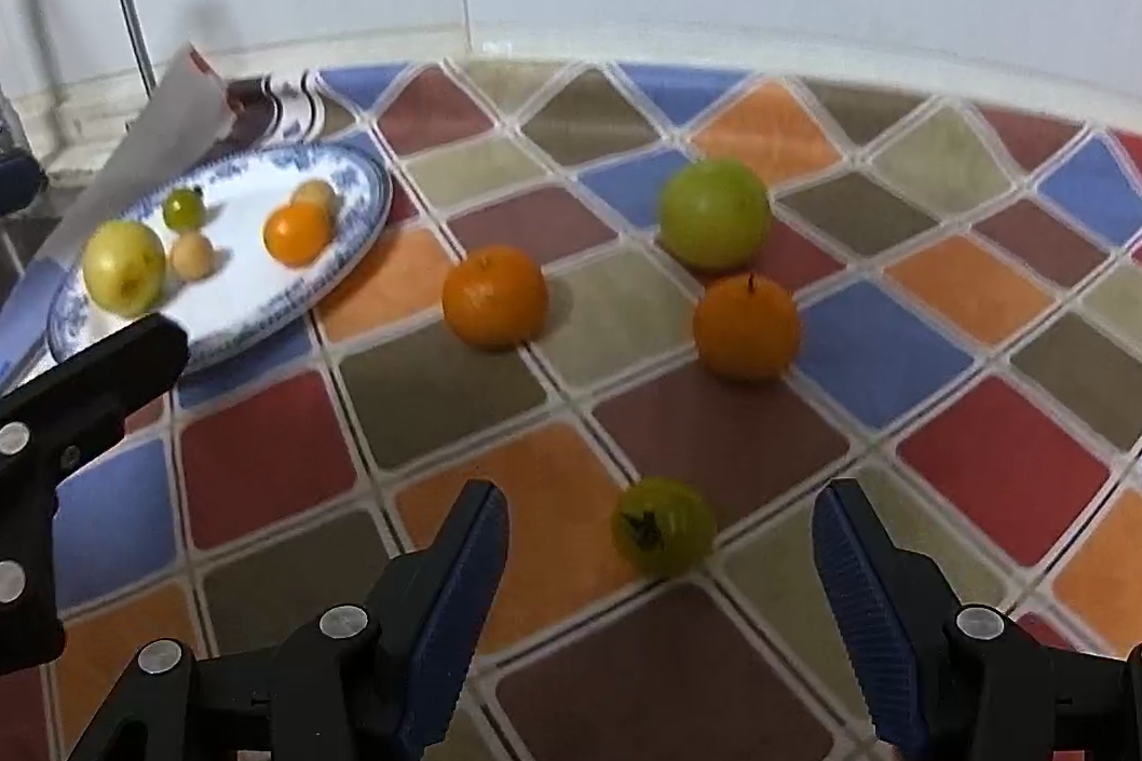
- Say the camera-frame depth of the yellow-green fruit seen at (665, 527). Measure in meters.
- approx. 0.176 m
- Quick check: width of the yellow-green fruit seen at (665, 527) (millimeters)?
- approx. 29 mm
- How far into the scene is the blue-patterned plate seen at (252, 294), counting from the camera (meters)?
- approx. 0.281 m
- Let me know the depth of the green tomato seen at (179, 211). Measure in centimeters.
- approx. 31.5 cm
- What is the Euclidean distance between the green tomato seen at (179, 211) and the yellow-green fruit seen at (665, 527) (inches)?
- approx. 13.3 in
